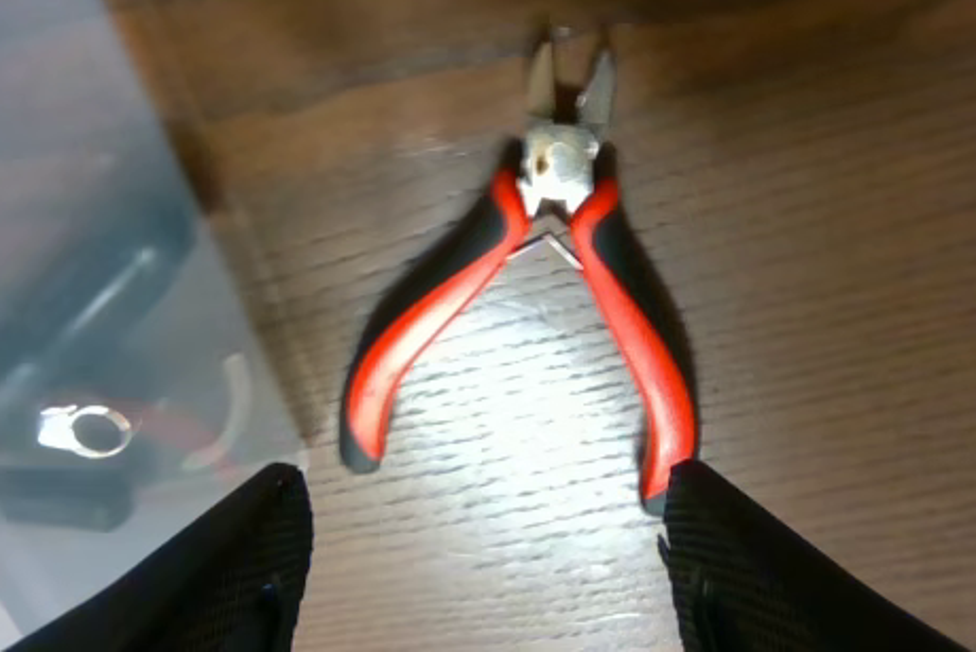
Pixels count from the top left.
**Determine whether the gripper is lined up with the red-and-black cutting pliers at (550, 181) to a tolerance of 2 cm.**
No

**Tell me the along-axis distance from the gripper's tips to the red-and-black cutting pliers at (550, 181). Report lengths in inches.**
2.4

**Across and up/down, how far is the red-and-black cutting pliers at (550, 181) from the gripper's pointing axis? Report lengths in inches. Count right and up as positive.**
[0.6, 1.2]

